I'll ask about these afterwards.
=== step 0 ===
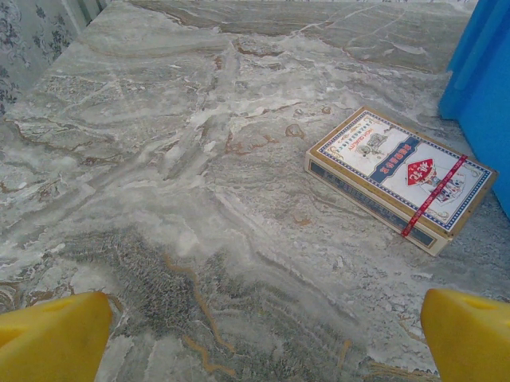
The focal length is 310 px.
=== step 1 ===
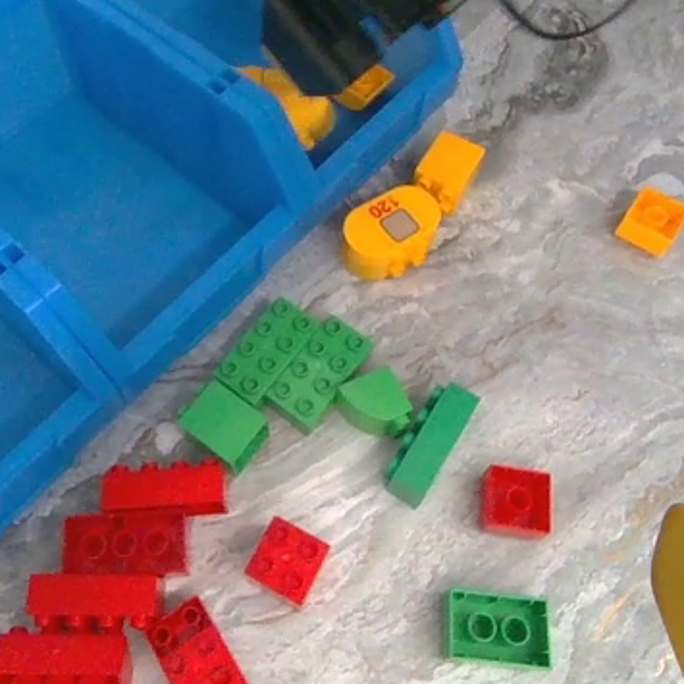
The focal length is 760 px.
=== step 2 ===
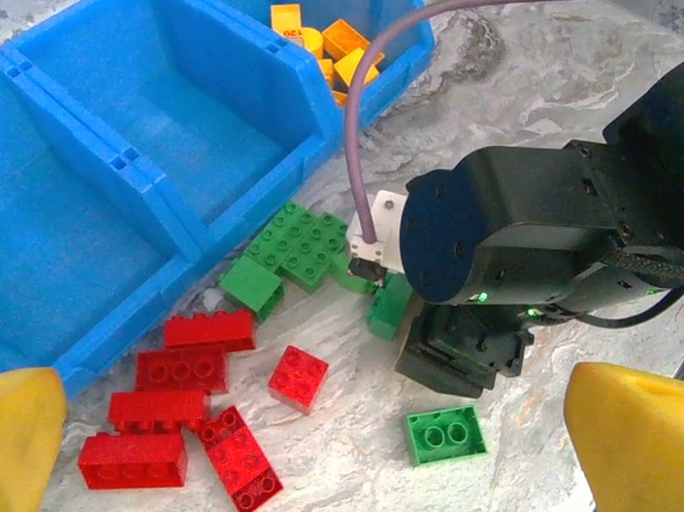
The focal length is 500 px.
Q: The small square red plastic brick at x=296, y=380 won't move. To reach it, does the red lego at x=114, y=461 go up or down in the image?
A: Up.
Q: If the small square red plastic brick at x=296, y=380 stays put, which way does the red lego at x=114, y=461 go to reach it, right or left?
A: Right.
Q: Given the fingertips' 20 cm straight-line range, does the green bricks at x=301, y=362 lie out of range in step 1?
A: Yes.
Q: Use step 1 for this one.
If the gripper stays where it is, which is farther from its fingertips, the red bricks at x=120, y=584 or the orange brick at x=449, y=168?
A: The orange brick.
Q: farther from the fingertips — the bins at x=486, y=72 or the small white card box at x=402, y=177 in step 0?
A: The bins.
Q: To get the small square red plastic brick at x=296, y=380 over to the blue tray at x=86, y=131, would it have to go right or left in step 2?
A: Left.
